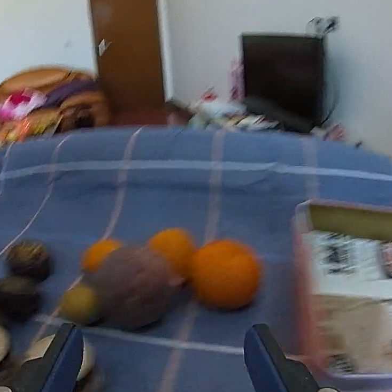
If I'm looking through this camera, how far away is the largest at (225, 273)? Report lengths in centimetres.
Estimated at 19.2 centimetres.
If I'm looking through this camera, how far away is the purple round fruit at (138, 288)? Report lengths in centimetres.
Estimated at 17.7 centimetres.
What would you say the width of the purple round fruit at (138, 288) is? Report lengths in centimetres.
roughly 5.0 centimetres
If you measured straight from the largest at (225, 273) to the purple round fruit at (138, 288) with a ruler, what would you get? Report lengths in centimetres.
Somewhere around 5.3 centimetres.
